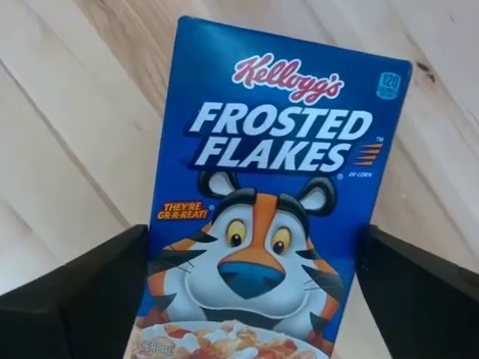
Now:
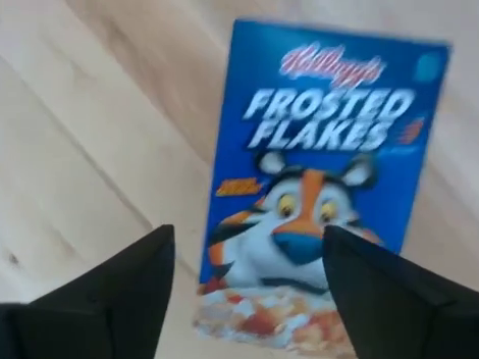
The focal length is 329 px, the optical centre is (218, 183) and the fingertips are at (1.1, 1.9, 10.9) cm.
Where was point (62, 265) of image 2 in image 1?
[17, 244]
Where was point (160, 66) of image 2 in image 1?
[137, 33]
